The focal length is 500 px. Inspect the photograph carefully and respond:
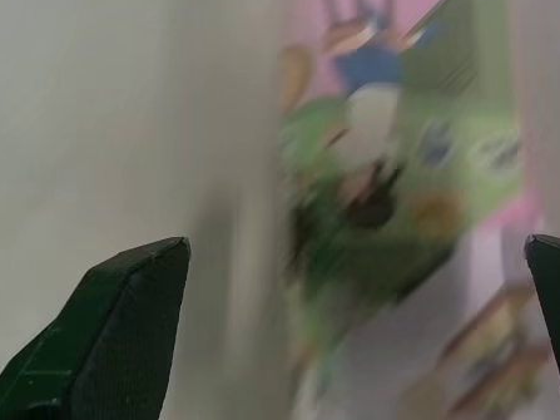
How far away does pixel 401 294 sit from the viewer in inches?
4.22

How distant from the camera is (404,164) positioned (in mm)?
114

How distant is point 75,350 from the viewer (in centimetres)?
6.3

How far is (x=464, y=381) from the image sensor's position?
10.2 centimetres

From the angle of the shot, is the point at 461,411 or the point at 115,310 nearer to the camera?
the point at 115,310

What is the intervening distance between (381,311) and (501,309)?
0.027 meters

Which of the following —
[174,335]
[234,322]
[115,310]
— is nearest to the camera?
[115,310]

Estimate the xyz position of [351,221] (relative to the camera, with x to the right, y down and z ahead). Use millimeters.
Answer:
(16, 3, 111)

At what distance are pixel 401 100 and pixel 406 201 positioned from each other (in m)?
0.026

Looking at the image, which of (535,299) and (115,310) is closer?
(115,310)

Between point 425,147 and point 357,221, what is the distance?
25 mm

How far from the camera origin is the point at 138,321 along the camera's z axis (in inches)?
3.01

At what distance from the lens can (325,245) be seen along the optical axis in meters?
0.110

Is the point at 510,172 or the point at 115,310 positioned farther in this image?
the point at 510,172

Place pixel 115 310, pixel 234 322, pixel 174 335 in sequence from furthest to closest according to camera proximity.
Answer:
pixel 234 322, pixel 174 335, pixel 115 310

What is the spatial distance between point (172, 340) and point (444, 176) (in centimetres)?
7.0

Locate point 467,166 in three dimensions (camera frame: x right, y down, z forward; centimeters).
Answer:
(4.5, -1.0, 11.5)

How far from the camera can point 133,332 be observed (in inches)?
2.94

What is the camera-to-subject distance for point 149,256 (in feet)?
0.282

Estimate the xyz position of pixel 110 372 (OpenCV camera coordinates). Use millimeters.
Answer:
(-23, 22, 67)

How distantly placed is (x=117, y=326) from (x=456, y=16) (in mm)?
111

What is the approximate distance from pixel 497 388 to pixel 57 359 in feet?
0.285

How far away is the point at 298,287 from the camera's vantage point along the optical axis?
0.110 metres
